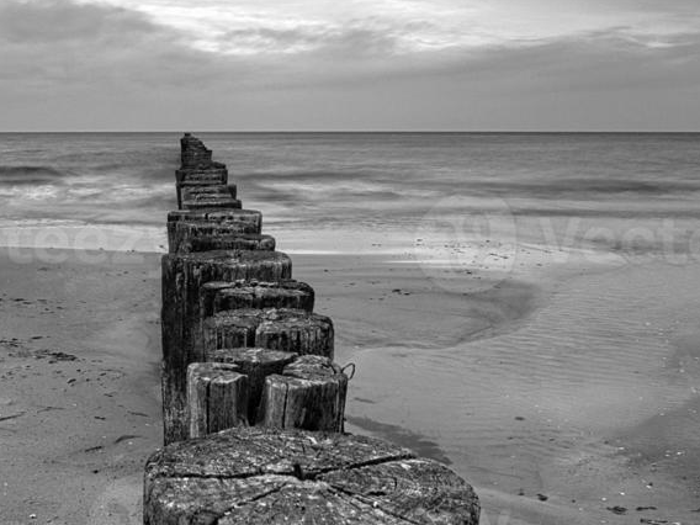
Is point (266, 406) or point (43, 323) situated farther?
point (43, 323)

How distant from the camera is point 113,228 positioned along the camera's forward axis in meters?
19.0

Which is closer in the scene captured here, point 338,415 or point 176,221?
point 338,415

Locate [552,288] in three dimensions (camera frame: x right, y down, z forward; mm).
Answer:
(2445, 340, 11884)

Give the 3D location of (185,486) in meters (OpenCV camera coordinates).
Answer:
(-0.32, 0.43, 1.74)

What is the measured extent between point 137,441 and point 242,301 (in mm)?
2379

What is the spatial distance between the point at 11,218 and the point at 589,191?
72.0 feet

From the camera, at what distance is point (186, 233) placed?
4.80 metres

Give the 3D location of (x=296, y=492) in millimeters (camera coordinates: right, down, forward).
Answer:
(-108, 442, 1764)

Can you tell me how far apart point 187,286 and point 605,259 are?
11940 mm

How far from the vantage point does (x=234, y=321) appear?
289cm

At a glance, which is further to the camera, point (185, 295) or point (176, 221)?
point (176, 221)

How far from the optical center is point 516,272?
520 inches

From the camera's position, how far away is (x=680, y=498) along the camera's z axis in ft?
17.9

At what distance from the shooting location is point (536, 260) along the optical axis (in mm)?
14742

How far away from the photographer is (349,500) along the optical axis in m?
1.76

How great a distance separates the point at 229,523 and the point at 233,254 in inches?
105

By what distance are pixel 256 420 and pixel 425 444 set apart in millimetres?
3574

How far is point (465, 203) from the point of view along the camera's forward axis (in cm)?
2888

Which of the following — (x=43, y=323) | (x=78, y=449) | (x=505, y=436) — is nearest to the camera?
(x=78, y=449)

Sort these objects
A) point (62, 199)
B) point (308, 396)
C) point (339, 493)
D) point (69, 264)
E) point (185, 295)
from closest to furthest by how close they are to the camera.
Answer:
point (339, 493), point (308, 396), point (185, 295), point (69, 264), point (62, 199)

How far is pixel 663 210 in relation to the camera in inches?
1077

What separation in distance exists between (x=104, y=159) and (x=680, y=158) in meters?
37.1
